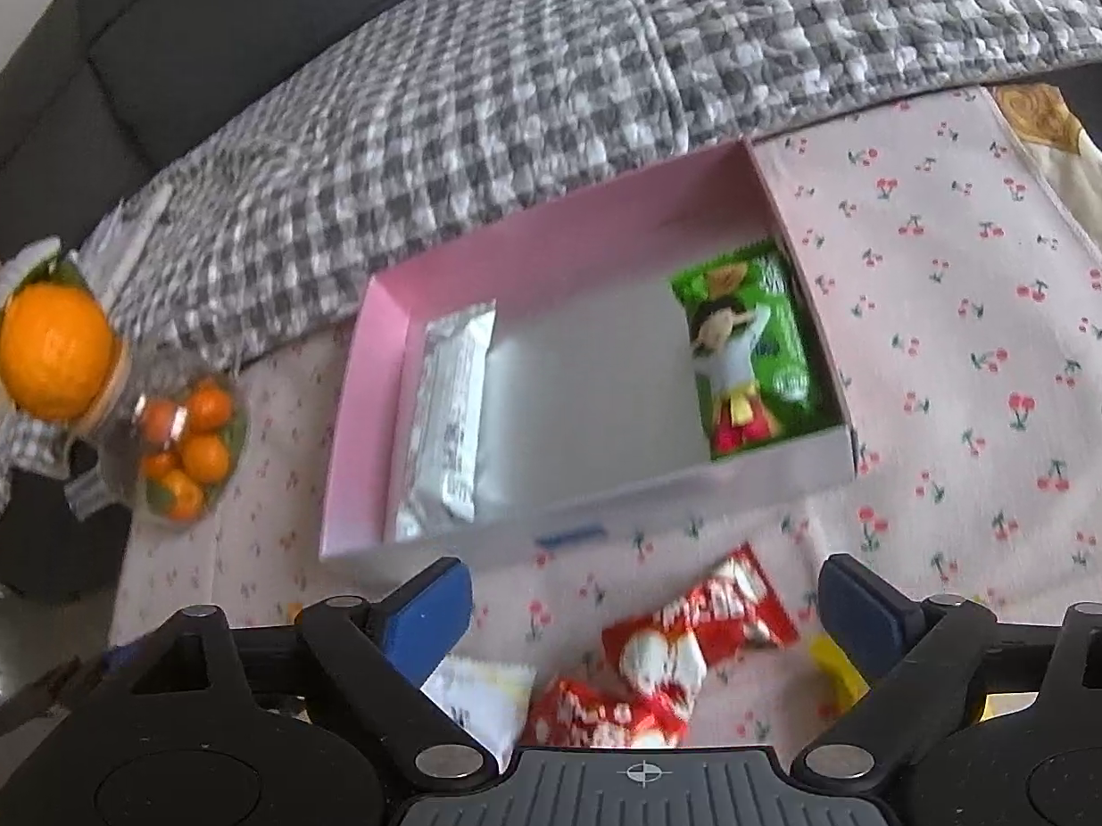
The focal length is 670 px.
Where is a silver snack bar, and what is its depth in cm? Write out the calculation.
Location: (450, 415)
Edge pixels: (410, 419), (479, 426)
Span in the image = √((479 − 410)² + (426 − 419)²) = 69 px
Real span ≈ 3.7 cm
Distance from the camera = focal length × real span ÷ span in the image = 670 × 3.7 ÷ 69 = 35.9 cm
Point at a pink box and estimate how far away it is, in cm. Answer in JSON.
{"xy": [557, 236], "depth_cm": 38.6}
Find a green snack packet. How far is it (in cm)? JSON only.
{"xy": [749, 348], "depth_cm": 26.7}
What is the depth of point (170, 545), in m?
0.43
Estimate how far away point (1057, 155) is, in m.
0.31
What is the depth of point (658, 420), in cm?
32.0
